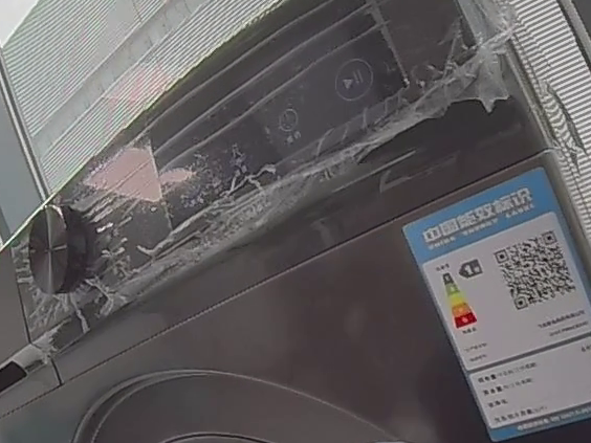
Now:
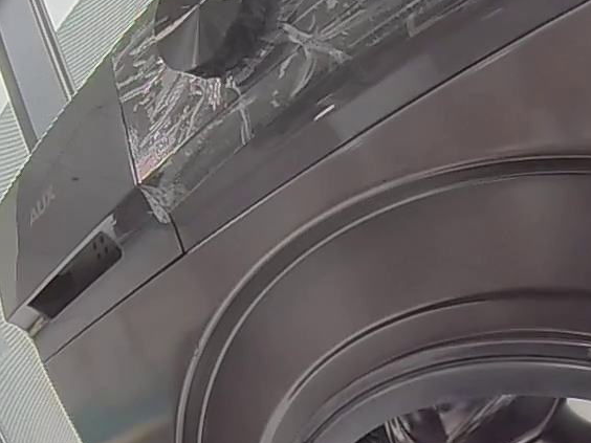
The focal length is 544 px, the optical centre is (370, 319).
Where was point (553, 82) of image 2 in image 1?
[228, 335]
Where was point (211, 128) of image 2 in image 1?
[66, 321]
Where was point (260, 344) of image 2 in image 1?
[111, 441]
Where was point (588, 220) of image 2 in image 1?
[257, 407]
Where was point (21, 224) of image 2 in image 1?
out of view
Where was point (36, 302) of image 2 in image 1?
out of view
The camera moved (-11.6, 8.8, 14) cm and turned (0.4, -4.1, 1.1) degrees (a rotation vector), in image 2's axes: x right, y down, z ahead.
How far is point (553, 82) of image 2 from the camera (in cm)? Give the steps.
In image 1: (228, 335)
Lens distortion: too large to triangulate
Depth ≈ 16.1 cm
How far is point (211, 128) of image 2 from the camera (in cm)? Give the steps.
In image 1: (66, 321)
Lens distortion: too large to triangulate
Depth ≈ 22.0 cm
